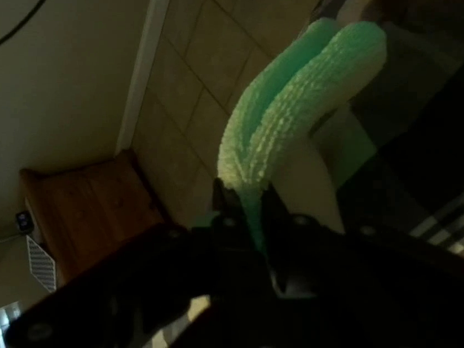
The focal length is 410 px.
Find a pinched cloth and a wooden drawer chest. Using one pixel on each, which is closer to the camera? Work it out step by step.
Pinched cloth: pixel (301, 77), depth ≈ 16.9 cm
Wooden drawer chest: pixel (87, 210), depth ≈ 224.8 cm
Depths: 16.9 < 224.8
Answer: pinched cloth
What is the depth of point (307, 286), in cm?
10.6
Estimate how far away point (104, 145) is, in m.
2.460
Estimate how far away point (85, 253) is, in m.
2.073
